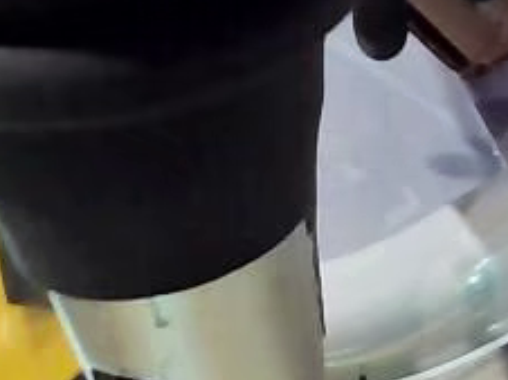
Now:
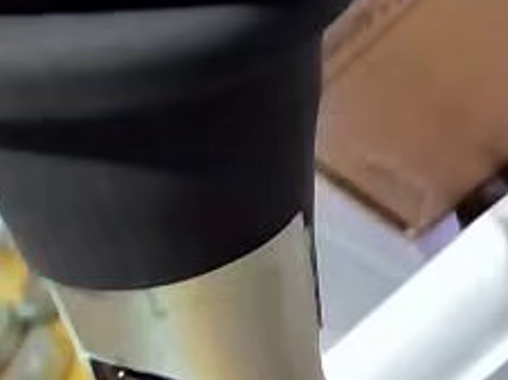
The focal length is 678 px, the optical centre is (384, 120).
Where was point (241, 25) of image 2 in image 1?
on the gripper
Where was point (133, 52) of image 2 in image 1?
moved
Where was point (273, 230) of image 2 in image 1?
on the gripper
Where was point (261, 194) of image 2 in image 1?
on the gripper
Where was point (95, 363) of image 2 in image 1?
on the gripper
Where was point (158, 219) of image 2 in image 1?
on the gripper
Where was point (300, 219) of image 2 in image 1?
on the gripper
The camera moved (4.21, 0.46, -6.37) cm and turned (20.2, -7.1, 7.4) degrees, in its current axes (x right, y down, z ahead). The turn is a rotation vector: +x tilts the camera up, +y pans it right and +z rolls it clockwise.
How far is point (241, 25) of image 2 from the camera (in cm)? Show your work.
In image 1: it moves with the camera, so can't triangulate
Estimated depth: about 5.2 cm
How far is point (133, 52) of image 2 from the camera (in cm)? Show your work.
In image 1: it moved, so can't triangulate
Estimated depth: about 5.0 cm
